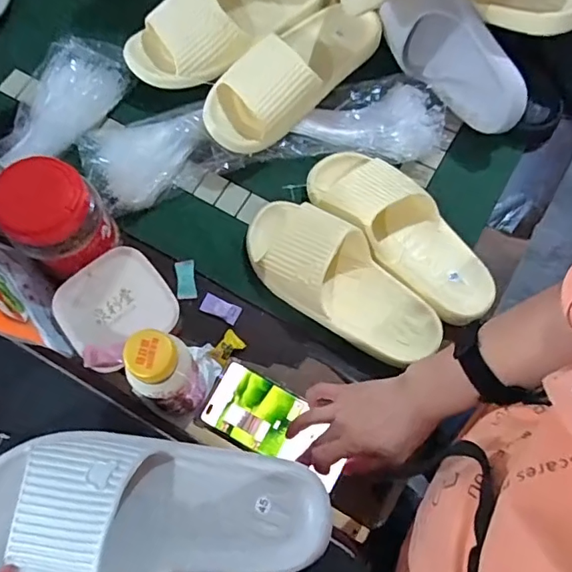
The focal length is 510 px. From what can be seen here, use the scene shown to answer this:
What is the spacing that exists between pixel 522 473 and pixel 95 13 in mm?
757

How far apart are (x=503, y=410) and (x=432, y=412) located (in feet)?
0.24

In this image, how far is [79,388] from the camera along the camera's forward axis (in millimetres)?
451

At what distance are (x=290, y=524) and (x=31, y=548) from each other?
7.64 inches

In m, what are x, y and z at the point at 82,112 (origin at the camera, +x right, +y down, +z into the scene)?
(-0.254, -0.216, 0.635)

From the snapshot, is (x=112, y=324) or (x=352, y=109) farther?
(x=352, y=109)

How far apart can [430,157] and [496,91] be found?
101 mm

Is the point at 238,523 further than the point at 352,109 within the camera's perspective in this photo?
No

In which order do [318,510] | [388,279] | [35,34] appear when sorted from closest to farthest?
[318,510] < [388,279] < [35,34]

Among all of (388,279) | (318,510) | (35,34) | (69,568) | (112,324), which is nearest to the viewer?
(69,568)

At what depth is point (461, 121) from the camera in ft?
2.19

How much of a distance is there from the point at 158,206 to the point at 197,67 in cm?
18.5

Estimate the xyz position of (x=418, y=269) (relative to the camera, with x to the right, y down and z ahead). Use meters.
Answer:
(0.149, -0.018, 0.584)

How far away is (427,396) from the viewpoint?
18.15 inches

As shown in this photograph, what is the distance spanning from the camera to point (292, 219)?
1.921 ft

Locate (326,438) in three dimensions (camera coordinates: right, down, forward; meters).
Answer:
(0.038, 0.146, 0.485)

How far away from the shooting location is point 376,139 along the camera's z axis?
2.053 ft

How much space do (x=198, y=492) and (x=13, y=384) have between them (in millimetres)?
194

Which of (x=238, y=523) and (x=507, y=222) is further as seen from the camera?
(x=507, y=222)

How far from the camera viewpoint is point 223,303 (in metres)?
0.58

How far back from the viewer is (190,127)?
60.5 cm

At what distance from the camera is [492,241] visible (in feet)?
2.09

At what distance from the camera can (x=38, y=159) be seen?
0.49 metres
